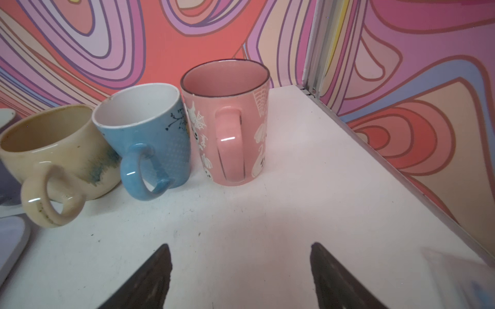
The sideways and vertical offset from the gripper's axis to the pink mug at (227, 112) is 0.01 meters left and 0.05 meters up.
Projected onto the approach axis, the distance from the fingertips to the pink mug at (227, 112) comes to 0.07 meters.
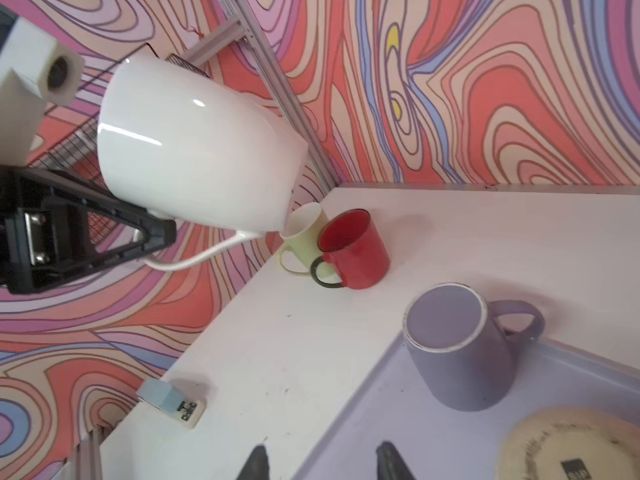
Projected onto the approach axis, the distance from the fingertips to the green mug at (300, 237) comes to 0.43 meters.
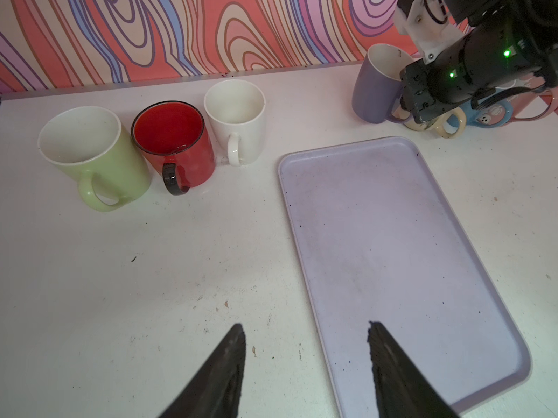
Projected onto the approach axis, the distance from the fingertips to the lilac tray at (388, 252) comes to 0.23 meters.
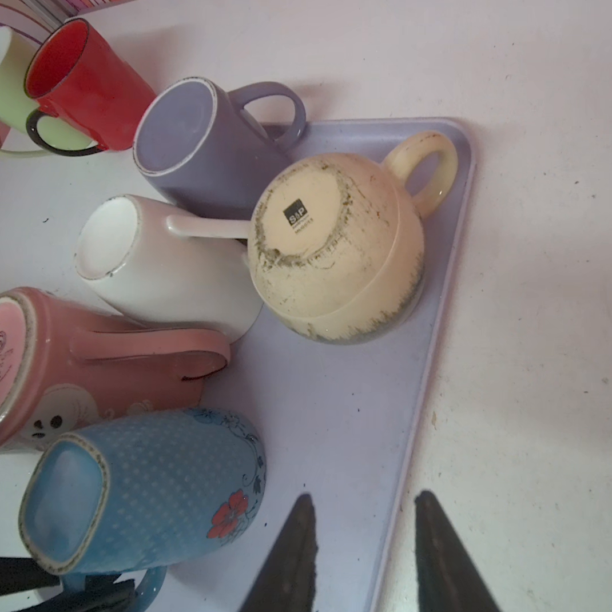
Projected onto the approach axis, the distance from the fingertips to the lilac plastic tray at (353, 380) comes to 0.14 meters.
